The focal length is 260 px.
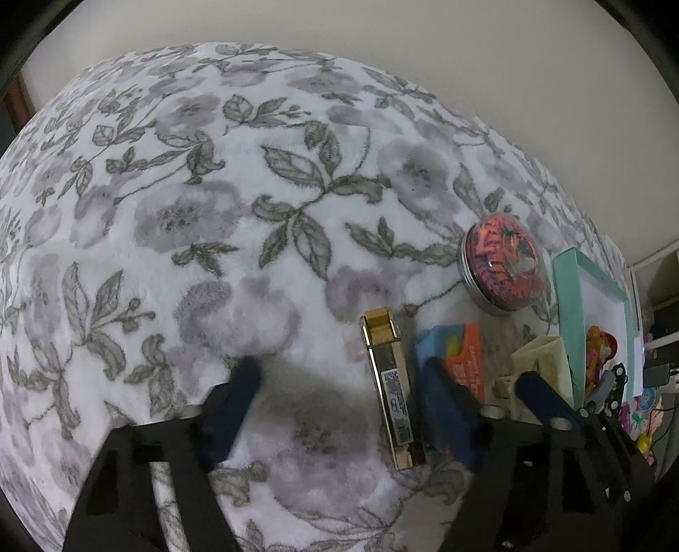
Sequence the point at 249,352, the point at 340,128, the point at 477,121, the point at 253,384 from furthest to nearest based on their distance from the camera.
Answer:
the point at 477,121 > the point at 340,128 > the point at 249,352 > the point at 253,384

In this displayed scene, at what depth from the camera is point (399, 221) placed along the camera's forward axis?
6.52 inches

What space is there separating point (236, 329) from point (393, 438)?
9.3 cm

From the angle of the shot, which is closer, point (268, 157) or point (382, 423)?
point (382, 423)

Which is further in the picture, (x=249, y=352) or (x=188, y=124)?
(x=188, y=124)

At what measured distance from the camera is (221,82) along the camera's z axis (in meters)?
0.181

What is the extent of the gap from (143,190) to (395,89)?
27.3 cm

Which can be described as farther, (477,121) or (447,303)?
(477,121)

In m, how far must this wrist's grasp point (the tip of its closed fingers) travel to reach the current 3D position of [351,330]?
0.017

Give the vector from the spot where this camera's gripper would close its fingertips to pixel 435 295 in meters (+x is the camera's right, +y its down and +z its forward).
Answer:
(0.060, -0.032, 0.025)

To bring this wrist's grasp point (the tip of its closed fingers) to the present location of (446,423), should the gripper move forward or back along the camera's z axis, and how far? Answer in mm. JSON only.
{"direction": "back", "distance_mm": 48}

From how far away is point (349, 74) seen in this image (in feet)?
0.720

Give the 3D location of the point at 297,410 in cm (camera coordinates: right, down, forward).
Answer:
(-2.0, 5.8, 11.9)

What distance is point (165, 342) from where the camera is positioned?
113 mm

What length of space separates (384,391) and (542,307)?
0.575 ft

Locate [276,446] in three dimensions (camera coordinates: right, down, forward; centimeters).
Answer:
(-3.1, 7.6, 11.1)

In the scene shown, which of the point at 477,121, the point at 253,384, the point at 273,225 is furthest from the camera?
the point at 477,121

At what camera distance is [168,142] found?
5.84 inches

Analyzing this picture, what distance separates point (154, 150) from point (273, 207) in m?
0.121

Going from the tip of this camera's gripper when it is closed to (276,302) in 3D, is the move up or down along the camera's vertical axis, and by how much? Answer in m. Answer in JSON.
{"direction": "up", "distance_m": 0.030}

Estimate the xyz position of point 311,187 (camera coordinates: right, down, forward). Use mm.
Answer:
(-18, -67, 159)

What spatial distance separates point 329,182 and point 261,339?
0.356 feet

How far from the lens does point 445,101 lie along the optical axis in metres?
0.245

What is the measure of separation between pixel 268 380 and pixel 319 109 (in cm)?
21.5

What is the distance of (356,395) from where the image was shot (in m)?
0.127

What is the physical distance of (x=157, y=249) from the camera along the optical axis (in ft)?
0.411

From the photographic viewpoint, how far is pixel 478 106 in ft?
0.811
